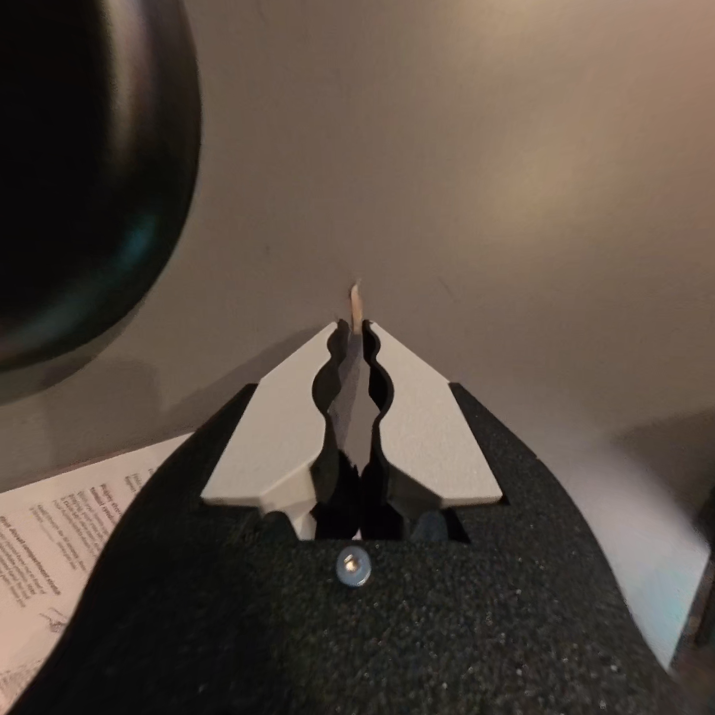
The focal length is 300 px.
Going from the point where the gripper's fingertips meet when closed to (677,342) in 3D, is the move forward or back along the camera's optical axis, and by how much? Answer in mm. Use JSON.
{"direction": "forward", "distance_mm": 21}

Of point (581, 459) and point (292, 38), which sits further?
point (581, 459)

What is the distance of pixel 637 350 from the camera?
17.3 cm

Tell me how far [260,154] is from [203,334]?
0.298ft

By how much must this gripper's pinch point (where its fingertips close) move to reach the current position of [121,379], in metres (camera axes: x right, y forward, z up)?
(-0.124, 0.005, -0.026)

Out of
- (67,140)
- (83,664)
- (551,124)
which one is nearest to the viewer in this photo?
(83,664)

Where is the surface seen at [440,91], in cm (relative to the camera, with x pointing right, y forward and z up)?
(3.8, 13.8, 12.2)

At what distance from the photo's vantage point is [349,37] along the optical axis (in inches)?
5.15

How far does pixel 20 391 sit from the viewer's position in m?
0.155

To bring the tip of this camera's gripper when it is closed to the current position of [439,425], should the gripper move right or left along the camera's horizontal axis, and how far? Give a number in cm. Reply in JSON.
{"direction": "right", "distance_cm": 2.2}

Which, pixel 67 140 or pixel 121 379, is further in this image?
pixel 121 379

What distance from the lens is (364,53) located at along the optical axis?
13.3 centimetres

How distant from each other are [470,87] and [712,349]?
0.200 m

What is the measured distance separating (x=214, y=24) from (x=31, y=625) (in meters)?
0.344

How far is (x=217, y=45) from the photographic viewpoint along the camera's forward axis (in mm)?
128

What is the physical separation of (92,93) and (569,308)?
229 millimetres

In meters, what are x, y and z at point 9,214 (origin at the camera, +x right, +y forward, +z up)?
(-0.132, 0.114, 0.054)

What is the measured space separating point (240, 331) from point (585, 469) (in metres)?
0.225

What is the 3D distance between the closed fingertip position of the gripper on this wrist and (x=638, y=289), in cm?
15.7

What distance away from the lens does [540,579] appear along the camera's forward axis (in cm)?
5.2

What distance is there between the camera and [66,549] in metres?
0.177

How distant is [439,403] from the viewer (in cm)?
8.9

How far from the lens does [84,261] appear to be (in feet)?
0.407

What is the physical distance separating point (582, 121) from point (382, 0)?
10.7 centimetres

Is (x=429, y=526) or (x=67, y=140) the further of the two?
(x=67, y=140)

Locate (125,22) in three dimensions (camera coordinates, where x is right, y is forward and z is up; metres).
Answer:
(-0.083, 0.107, 0.120)

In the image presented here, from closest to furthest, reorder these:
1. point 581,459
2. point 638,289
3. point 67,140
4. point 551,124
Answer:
1. point 67,140
2. point 551,124
3. point 638,289
4. point 581,459
